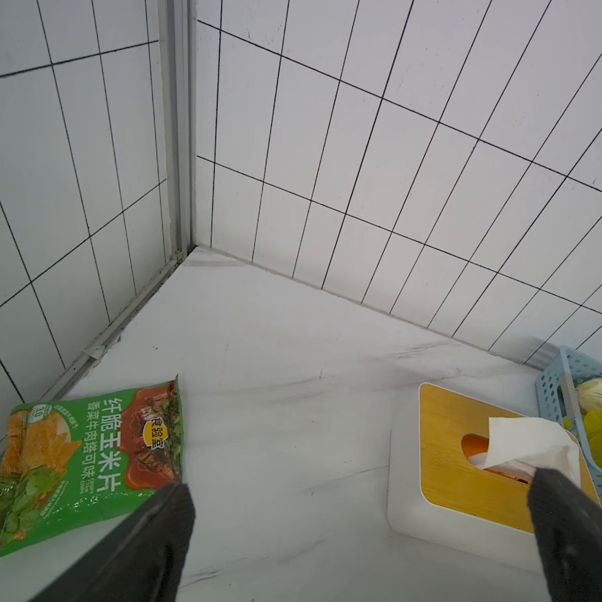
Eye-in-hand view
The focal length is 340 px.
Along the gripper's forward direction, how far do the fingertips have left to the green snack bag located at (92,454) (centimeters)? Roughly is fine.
For the fingertips to be even with the green snack bag located at (92,454), the arm must advance 15 centimeters.
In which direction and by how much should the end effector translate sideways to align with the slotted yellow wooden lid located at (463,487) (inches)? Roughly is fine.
I need to move sideways to line up with the slotted yellow wooden lid located at (463,487), and the move is 5 inches right.
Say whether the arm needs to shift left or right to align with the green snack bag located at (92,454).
From the hand's current position, the green snack bag located at (92,454) is to the left.
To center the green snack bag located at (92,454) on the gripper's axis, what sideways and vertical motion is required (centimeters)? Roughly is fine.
The sideways and vertical offset from the gripper's axis to the green snack bag located at (92,454) is 22 centimeters left and 16 centimeters down.
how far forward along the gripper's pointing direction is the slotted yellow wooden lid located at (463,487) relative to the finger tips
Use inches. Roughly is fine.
The slotted yellow wooden lid located at (463,487) lies ahead of the gripper tips, along the gripper axis, by 6 inches.
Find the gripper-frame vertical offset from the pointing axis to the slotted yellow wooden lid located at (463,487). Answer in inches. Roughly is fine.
For the arm to point straight at the slotted yellow wooden lid located at (463,487), its up/down shift in the tool frame is 8 inches down.
